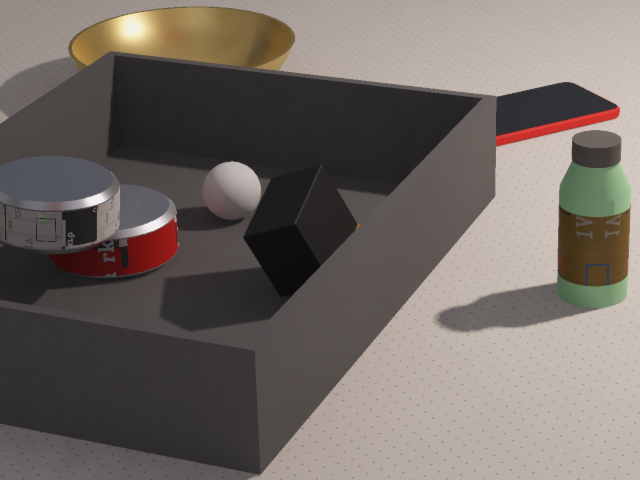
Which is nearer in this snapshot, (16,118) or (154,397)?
(154,397)

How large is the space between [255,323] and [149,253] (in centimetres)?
10.1

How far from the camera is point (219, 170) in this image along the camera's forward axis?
1357 millimetres

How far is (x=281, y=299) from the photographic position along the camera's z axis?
49.52 inches

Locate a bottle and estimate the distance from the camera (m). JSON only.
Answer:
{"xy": [594, 223], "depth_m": 1.217}

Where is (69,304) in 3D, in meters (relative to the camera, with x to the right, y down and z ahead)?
(-0.158, 0.041, 1.260)

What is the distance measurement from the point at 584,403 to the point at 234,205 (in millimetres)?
324

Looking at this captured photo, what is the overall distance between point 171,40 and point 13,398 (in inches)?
23.73

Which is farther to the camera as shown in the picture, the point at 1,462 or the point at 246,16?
the point at 246,16

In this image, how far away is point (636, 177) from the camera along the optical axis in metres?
1.429

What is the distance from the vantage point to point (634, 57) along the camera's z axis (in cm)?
166.2

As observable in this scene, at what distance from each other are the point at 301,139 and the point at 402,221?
0.752 feet

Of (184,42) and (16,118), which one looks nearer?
(16,118)

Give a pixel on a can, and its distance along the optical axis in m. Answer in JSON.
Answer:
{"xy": [57, 204], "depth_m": 1.224}

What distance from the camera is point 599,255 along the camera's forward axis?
1.226 meters

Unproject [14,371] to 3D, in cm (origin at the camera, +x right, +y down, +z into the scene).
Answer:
(-16.9, 7.3, 111.0)

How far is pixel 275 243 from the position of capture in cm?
122.8

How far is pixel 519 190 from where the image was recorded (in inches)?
55.64

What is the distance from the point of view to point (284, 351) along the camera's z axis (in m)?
1.079
